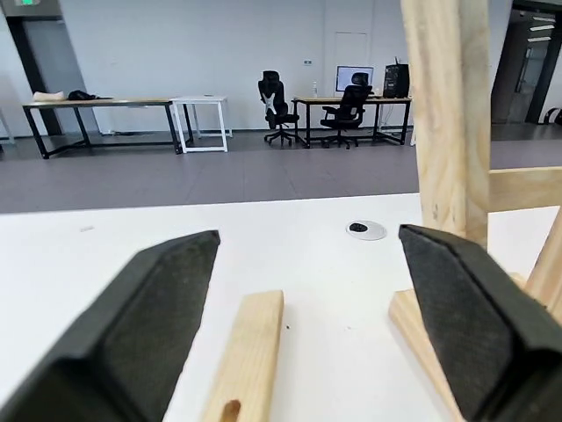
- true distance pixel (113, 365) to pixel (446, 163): 14.4 centimetres
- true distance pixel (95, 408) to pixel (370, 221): 41.2 centimetres
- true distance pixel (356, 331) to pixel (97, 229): 42.6 centimetres
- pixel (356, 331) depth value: 24.0 centimetres
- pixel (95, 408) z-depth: 4.9 centimetres
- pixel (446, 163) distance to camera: 12.8 centimetres
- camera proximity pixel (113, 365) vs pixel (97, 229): pixel (113, 365)
